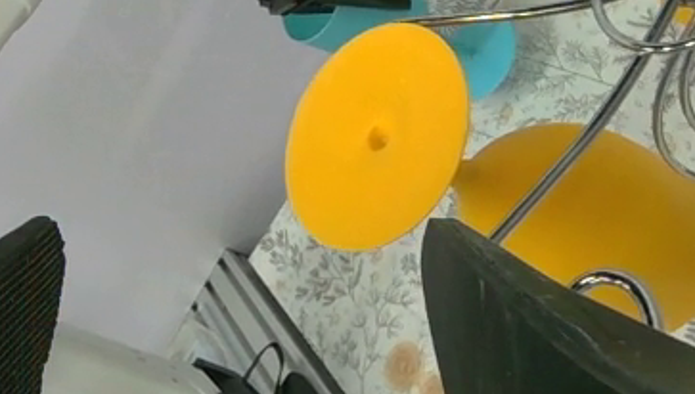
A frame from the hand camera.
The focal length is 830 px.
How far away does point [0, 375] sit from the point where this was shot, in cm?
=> About 11.0 cm
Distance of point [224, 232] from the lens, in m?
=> About 0.913 m
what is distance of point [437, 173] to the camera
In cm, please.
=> About 24.4 cm
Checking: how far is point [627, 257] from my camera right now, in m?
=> About 0.316 m
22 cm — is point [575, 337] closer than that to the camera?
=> Yep
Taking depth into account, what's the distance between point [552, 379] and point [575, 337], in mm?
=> About 5 mm
